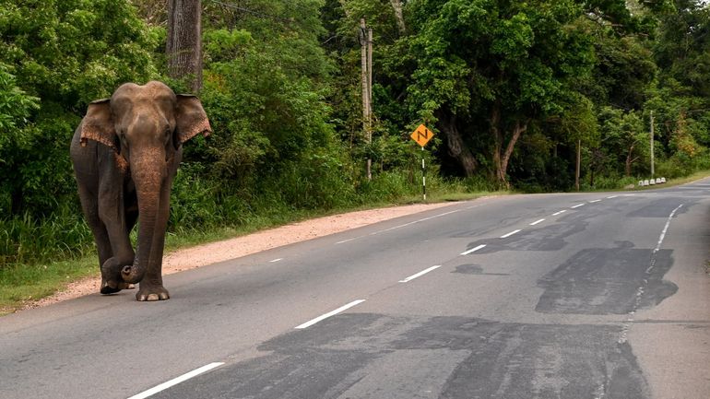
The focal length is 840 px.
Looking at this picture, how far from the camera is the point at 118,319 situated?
985 centimetres

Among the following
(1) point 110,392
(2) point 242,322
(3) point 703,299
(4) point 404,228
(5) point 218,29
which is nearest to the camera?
(1) point 110,392

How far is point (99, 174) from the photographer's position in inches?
468

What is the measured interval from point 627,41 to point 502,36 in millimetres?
24599

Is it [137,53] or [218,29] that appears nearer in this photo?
[137,53]

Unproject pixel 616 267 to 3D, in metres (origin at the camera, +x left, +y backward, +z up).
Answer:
(-4.61, -14.73, -1.20)

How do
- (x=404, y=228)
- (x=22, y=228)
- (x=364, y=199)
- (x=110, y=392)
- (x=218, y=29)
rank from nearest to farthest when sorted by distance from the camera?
(x=110, y=392), (x=22, y=228), (x=404, y=228), (x=364, y=199), (x=218, y=29)

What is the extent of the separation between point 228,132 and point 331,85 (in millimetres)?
17877

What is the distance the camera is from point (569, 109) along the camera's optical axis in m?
49.7

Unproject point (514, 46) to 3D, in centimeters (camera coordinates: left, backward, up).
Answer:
(-820, -4278, 784)

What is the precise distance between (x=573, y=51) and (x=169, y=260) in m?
35.2

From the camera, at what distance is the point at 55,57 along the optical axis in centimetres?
1700

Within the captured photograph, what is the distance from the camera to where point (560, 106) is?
1818 inches

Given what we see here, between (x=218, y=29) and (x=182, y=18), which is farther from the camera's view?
(x=218, y=29)

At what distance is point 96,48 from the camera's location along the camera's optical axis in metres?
18.2

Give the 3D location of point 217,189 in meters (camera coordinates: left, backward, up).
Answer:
(3.94, -23.86, 0.29)

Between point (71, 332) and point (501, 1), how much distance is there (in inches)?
1519

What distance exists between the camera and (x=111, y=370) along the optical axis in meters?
7.31

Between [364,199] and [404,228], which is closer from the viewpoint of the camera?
[404,228]

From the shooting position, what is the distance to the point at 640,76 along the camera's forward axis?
67625 mm

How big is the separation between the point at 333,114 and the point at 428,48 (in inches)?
316

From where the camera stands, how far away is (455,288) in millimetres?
12320

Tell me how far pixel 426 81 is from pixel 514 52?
15.7 ft
